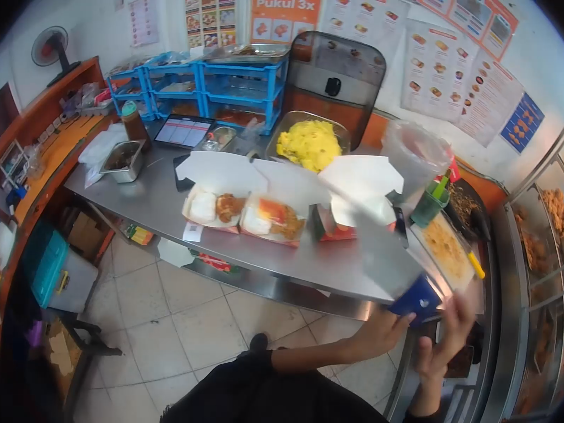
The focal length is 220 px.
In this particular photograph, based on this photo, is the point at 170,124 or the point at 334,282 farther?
the point at 170,124

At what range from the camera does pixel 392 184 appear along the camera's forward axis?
0.59 metres

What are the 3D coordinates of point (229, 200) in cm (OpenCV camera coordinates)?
(-16.0, -3.4, 64.9)

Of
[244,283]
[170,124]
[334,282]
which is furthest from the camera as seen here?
[244,283]

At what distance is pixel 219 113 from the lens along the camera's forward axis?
941 mm

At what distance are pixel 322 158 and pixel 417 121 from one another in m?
0.52

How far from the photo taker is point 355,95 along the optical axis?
794mm

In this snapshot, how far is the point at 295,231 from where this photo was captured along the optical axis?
614 mm

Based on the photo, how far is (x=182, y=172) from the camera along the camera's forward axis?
0.60m

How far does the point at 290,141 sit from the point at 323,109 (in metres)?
0.30

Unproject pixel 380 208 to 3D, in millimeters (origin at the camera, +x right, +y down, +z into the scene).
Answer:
(305, -10, 623)

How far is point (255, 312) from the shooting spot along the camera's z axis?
127.2 cm

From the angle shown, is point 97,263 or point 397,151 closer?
point 397,151

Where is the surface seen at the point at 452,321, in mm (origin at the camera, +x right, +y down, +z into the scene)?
(182, 115, 154)

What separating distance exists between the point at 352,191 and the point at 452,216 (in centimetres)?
55.6

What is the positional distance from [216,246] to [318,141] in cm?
49.6

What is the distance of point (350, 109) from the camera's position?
859mm

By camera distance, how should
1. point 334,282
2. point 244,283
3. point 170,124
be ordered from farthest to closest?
point 244,283, point 170,124, point 334,282

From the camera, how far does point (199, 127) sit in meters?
0.82

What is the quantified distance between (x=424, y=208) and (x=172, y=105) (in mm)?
1267

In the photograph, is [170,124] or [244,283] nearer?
[170,124]

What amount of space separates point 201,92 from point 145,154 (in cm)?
35.9

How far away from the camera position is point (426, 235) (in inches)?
26.76
